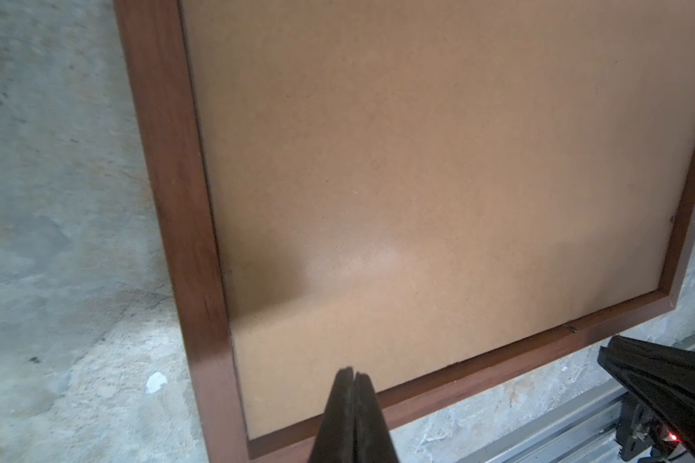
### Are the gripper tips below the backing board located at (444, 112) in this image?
Yes

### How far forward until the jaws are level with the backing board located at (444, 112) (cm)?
6.7 centimetres

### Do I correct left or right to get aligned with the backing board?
Right

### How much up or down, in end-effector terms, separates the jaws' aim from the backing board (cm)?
Up by 6.5 centimetres

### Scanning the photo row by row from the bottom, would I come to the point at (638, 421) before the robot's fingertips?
Yes

